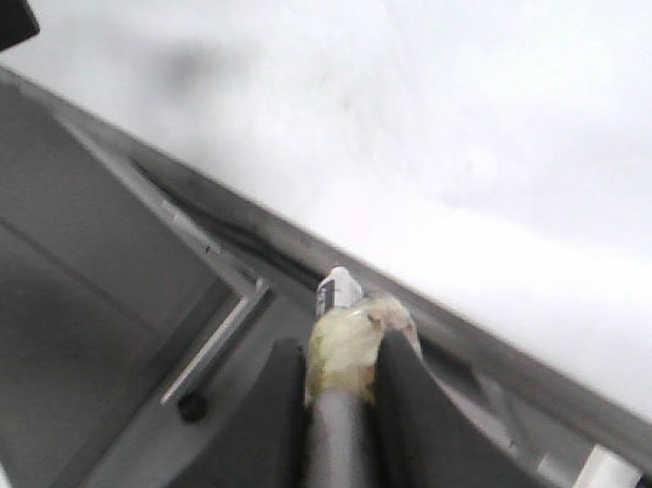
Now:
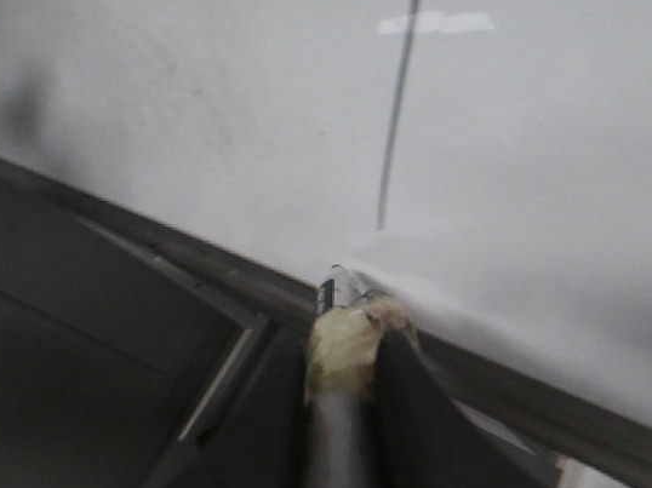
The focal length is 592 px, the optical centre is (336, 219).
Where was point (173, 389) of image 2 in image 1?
[163, 347]
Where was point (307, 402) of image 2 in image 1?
on the gripper
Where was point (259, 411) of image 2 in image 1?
on the gripper
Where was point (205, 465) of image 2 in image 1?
on the gripper
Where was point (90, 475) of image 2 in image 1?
[72, 418]
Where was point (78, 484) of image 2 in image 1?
[59, 426]
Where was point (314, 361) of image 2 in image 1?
on the gripper
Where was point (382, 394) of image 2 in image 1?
on the gripper
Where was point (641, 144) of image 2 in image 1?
out of view
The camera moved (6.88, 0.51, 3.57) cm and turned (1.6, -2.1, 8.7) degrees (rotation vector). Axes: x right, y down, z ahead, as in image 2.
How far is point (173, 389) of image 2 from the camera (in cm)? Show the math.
Same point in image 1: (163, 347)
Lens distortion: small
Without the rotation = (163, 347) rotated by (-1.6, 2.1, -8.7) degrees = (208, 386)
Parallax in x = 208 - 173 = 35 px
Pixels from centre = 208 - 336 = -128 px
Depth = (focal length * move right - pixels from centre * move ahead) / parallax = (592 * 6.88 - (-128) * 3.57) / 35 = (4072.96 - (-456.96)) / 35 = 4529.92 / 35 = 129.4 cm
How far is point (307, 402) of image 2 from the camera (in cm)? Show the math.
Same point in image 1: it moves with the camera, so can't triangulate
Estimated depth: about 9.7 cm
